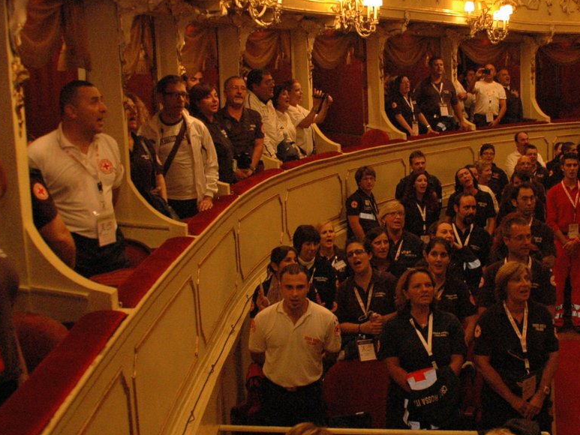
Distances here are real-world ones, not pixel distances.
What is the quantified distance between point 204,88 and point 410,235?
2049 millimetres

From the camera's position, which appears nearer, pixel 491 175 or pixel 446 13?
pixel 491 175

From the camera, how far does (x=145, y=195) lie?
19.1ft

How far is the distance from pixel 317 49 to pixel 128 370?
9.37 meters

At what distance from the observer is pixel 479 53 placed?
16960 mm

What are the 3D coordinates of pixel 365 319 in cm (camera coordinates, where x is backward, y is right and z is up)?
(-606, 53, -71)

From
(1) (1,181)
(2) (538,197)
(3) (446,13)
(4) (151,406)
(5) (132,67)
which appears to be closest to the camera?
(1) (1,181)

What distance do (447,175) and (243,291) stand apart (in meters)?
6.48

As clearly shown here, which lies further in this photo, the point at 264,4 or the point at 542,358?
the point at 264,4

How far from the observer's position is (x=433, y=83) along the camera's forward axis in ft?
44.6

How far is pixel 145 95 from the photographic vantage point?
957 centimetres

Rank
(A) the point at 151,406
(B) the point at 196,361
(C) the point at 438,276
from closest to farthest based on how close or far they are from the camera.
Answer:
(A) the point at 151,406
(B) the point at 196,361
(C) the point at 438,276

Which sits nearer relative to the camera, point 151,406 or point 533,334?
point 151,406

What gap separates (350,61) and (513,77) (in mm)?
5902

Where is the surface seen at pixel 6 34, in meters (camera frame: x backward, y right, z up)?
(-4.01, -1.22, 0.80)

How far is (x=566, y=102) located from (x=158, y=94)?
15186mm

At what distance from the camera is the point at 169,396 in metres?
4.30

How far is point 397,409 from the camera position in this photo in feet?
17.0

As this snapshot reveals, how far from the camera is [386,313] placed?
5.92 m

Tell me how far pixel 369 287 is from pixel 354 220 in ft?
8.74

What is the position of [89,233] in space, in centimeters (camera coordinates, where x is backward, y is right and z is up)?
(-459, -100, -8)

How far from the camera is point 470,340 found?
5.86 m

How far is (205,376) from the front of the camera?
17.1ft
